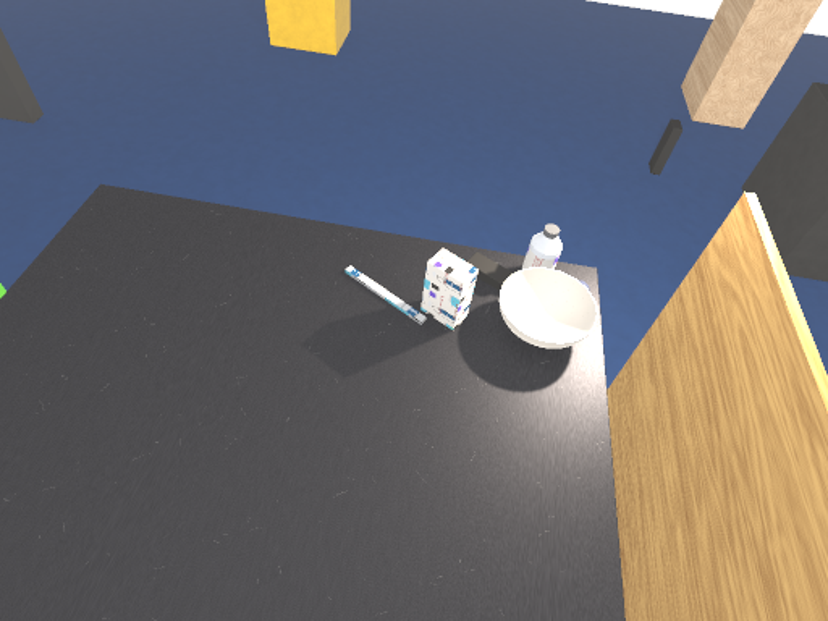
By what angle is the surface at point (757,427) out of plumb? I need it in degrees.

approx. 0 degrees

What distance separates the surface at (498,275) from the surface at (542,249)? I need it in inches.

approx. 4.1 inches

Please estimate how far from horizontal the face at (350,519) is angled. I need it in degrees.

approx. 0 degrees

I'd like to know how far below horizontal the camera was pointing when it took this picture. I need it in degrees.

approx. 51 degrees

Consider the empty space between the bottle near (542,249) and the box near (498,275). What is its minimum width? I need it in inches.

approx. 0.9 inches

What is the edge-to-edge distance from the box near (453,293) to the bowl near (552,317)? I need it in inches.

approx. 2.0 inches

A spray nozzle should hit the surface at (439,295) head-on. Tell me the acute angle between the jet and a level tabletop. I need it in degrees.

approx. 0 degrees

